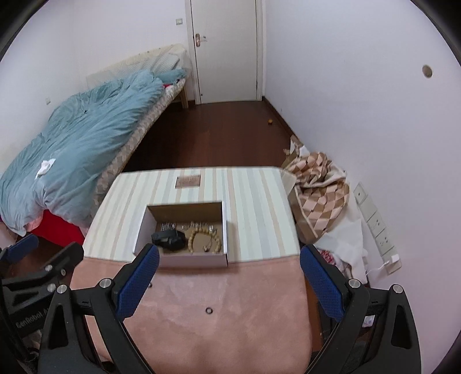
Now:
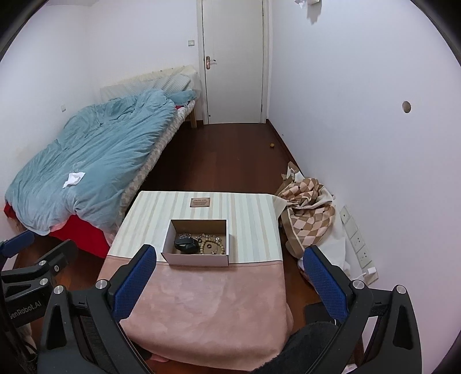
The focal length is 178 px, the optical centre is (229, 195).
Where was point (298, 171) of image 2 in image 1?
[302, 146]
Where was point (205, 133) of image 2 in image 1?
[198, 114]
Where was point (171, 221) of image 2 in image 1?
[148, 207]
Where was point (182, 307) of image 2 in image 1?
[168, 326]
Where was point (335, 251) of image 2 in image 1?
[350, 236]
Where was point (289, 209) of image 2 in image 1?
[297, 187]
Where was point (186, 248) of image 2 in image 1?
[170, 243]
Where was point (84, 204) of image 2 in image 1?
[53, 195]
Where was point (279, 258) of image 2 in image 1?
[297, 251]
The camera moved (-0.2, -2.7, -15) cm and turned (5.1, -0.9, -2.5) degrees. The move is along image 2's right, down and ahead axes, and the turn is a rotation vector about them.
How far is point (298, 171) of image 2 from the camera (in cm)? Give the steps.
Match in image 1: (302, 146)
Lens distortion: too large to triangulate
Estimated depth ≈ 116.9 cm
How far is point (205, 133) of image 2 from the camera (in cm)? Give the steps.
Match in image 1: (198, 114)
Lens distortion: too large to triangulate
Estimated depth ≈ 224.6 cm
